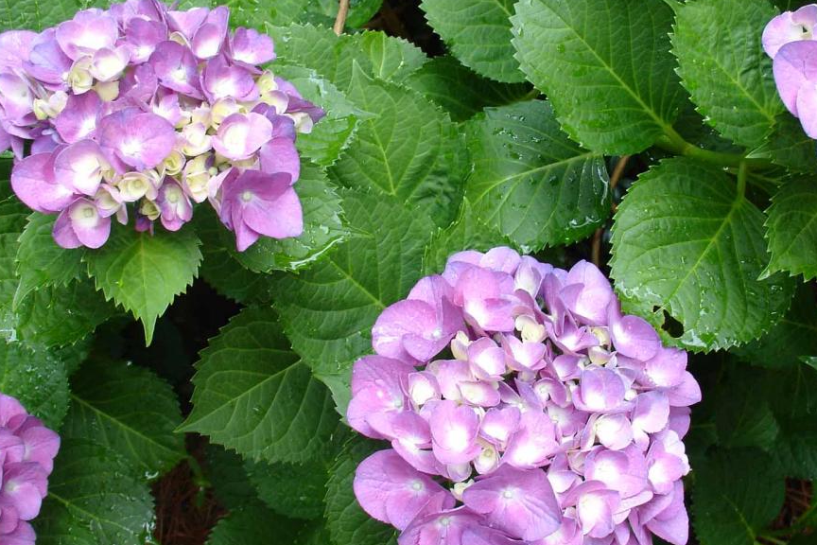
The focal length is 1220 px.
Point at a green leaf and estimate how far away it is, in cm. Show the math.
Location: (353, 284)
Endpoints: (304, 360), (403, 206)
Size in the image = sqrt((403 - 304)^2 + (360 - 206)^2) = 183 px
True size ≈ 8.3 cm
Depth = focal length * true size / size in the image = 1220 * 8.3 / 183 = 55.3 cm
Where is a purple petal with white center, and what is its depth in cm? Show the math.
Location: (515, 502)
Endpoints: (468, 486), (559, 518)
Size in the image = sqrt((559 - 468)^2 + (518 - 486)^2) = 96 px
True size ≈ 3.6 cm
Depth = focal length * true size / size in the image = 1220 * 3.6 / 96 = 45.8 cm
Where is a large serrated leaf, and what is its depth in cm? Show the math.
Location: (696, 254)
Endpoints: (640, 176), (754, 336)
Size in the image = sqrt((754 - 640)^2 + (336 - 176)^2) = 196 px
True size ≈ 9.4 cm
Depth = focal length * true size / size in the image = 1220 * 9.4 / 196 = 58.5 cm
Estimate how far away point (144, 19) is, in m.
0.48
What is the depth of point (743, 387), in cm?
78.8
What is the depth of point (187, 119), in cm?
48.1
